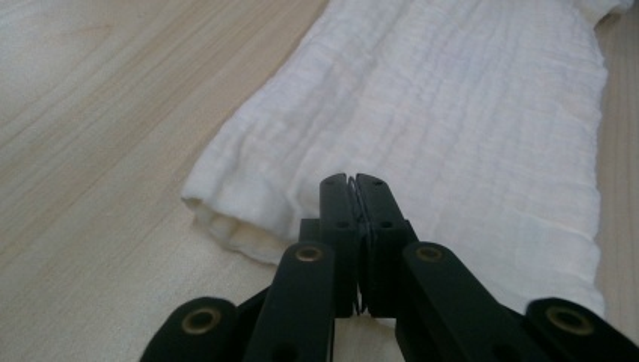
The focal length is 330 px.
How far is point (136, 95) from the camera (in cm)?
12.5
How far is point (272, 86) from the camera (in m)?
0.136
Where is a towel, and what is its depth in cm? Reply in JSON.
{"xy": [466, 113], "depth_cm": 14.9}
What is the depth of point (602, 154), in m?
0.161
